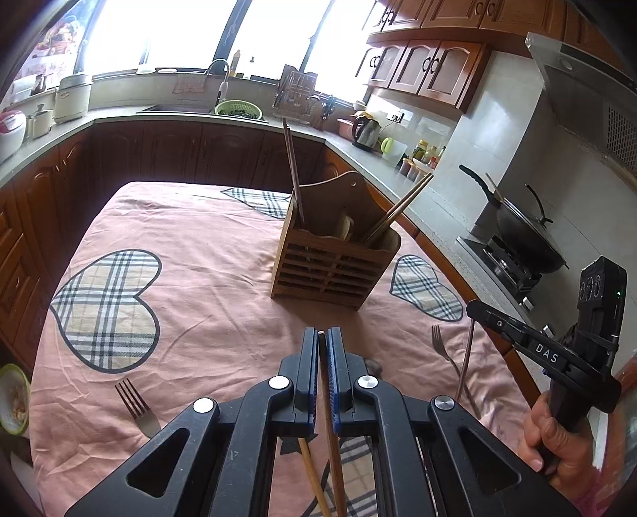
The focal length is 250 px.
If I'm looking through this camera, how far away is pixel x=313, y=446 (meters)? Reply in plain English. Pixel x=313, y=446 lies at roughly 0.222 m from the camera.
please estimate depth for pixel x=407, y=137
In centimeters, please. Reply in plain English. Pixel x=407, y=137 lies at roughly 151.0 cm from the camera.
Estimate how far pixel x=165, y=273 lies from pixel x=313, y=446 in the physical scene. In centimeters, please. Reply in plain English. The estimated distance from pixel x=165, y=273 to pixel x=313, y=446 is 31.3 cm.
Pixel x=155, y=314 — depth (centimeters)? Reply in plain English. In camera coordinates, pixel x=155, y=314 has a depth of 27.8 cm.
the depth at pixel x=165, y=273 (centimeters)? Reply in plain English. The estimated depth of pixel x=165, y=273 from the camera is 33.7 cm.
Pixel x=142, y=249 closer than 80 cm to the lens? yep
